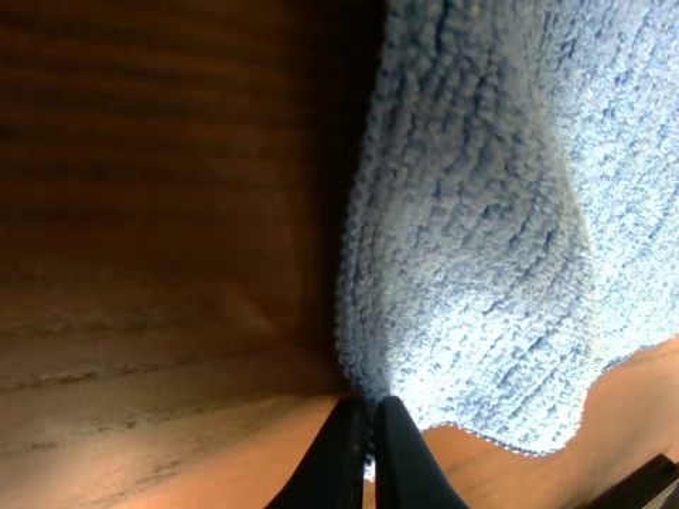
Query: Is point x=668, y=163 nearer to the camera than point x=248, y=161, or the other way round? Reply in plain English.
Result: Point x=248, y=161, it seems.
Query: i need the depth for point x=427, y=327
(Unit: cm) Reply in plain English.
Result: Estimated at 9.7 centimetres.
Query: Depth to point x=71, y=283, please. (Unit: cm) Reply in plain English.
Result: 5.7 centimetres, roughly.
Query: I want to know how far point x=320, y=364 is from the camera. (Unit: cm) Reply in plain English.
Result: It's roughly 8.8 centimetres from the lens.
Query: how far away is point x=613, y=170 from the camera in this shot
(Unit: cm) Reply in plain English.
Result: 10.5 centimetres, roughly.
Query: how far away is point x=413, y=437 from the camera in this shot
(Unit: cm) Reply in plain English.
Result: Looks like 7.3 centimetres.
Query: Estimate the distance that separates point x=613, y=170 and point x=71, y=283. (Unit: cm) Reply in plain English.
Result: 11.1 centimetres or so.
